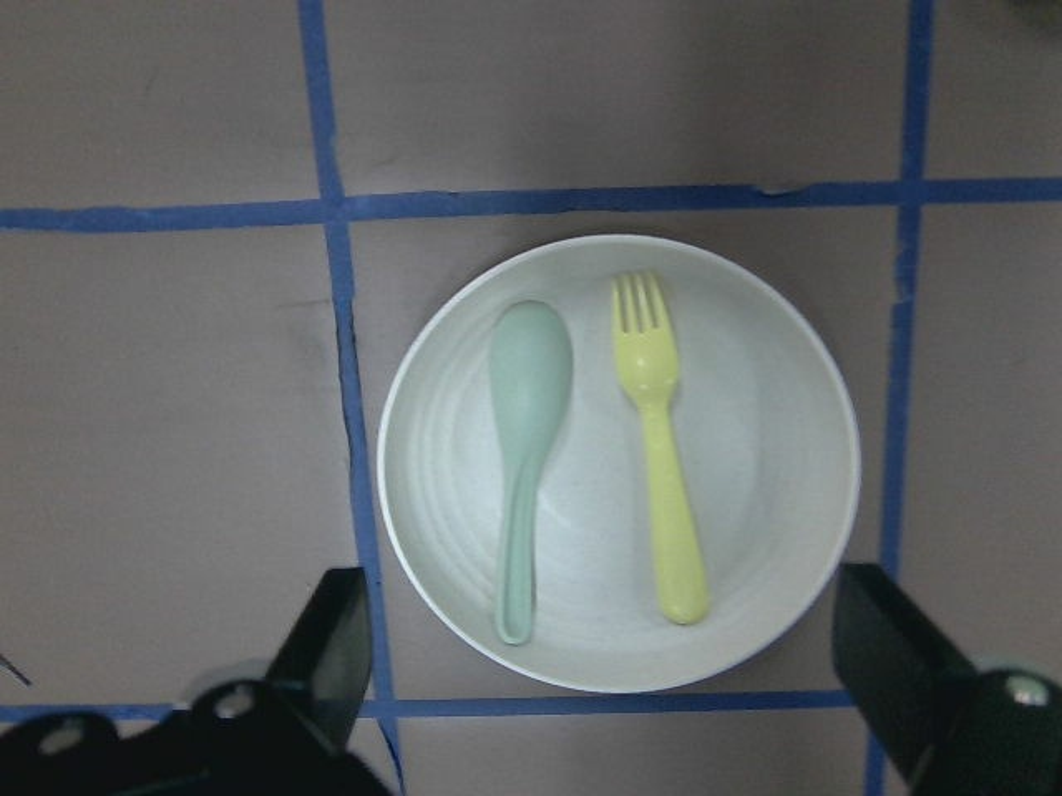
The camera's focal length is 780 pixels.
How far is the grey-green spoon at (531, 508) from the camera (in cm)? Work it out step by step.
Physical size ~ 15.0 cm
Edges: (531, 302), (531, 632)
Apparent size = 632 - 302 = 330 px
Depth = focal length * physical size / apparent size = 780 * 15.0 / 330 = 35.5 cm
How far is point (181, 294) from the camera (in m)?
0.326
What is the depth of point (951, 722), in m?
0.101
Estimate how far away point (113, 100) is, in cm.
30.6
